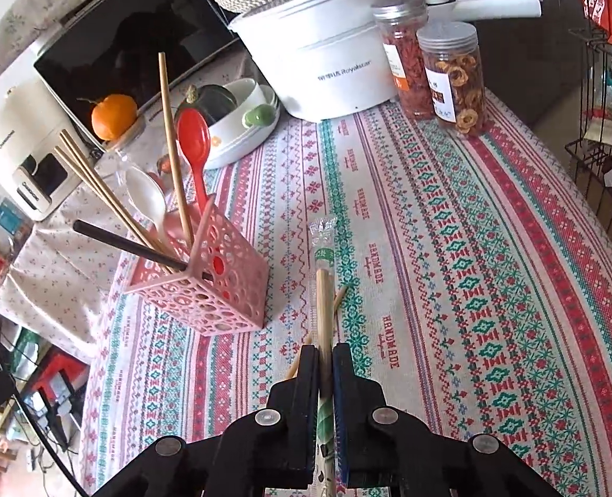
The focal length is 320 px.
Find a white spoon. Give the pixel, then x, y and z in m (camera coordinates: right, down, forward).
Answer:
(148, 194), at (-0.131, -0.046, 0.244)

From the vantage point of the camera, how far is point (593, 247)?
17.1 centimetres

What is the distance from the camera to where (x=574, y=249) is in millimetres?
179

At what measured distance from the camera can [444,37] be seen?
0.22 metres

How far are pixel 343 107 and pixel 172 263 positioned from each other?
0.30 m

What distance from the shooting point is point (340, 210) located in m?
0.31

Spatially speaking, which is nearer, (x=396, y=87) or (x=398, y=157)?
(x=398, y=157)

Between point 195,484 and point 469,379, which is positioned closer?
point 195,484

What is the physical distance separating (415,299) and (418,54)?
0.25 metres

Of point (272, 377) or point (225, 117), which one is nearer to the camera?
point (272, 377)

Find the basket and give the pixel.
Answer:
(204, 281)

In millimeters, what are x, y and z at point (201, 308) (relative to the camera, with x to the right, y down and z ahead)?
(-83, 46, 242)

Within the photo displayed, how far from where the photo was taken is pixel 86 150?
57.9cm

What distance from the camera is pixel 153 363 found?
302 mm

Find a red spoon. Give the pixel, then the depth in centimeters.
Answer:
(194,139), 22.1 centimeters

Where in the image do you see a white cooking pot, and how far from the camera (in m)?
[325, 55], 0.317 m

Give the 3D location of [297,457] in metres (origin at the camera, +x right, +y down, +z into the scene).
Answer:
(-0.003, 0.048, 0.063)

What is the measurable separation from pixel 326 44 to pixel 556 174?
10.69 inches

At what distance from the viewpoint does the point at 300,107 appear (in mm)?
406

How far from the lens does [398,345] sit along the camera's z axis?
0.21 metres

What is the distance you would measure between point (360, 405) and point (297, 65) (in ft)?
1.20
